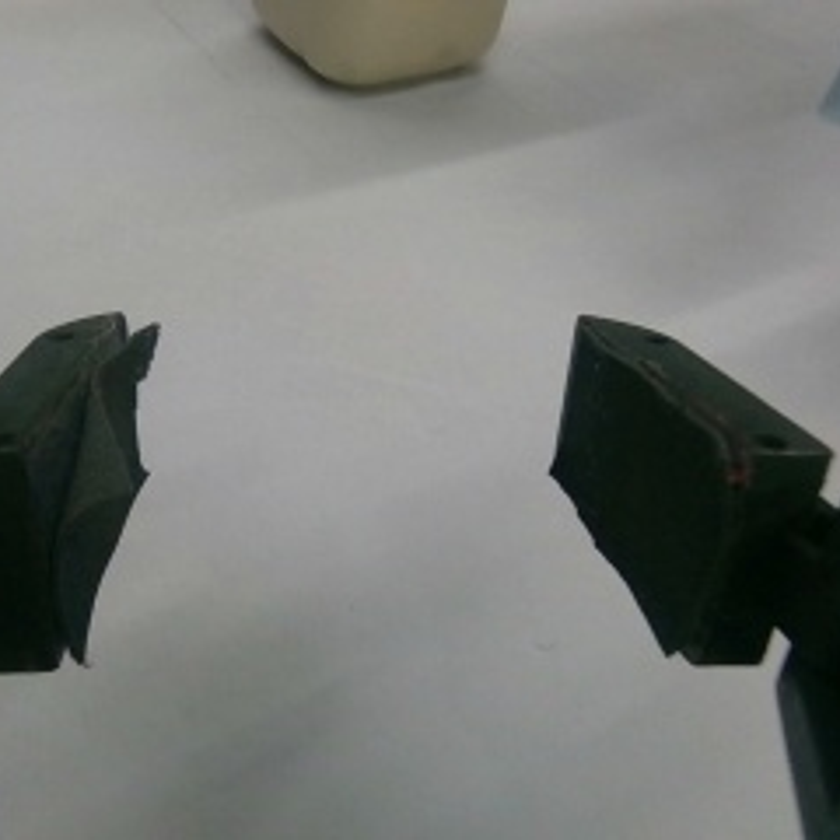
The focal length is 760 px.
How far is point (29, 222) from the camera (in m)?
0.218
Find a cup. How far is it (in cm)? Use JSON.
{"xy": [383, 33], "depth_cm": 25.9}
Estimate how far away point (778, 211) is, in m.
0.248
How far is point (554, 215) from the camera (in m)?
0.238
